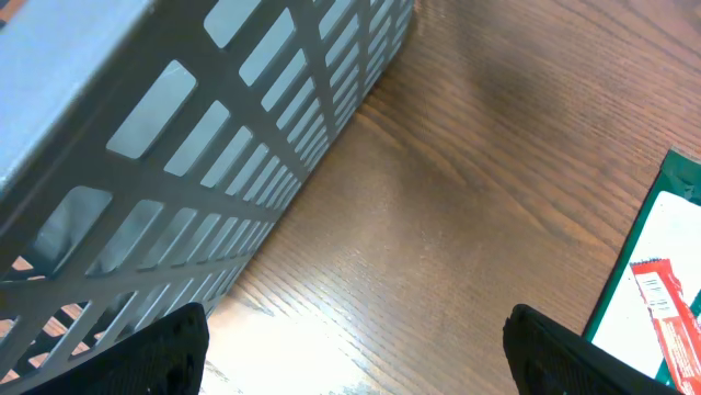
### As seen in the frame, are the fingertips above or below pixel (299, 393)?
above

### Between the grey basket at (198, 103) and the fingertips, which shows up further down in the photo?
the fingertips

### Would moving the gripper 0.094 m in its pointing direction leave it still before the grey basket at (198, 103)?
no

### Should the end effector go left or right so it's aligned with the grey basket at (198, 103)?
left

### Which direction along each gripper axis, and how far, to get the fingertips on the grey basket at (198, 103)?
0.049 m left / 0.049 m up / 0.045 m forward

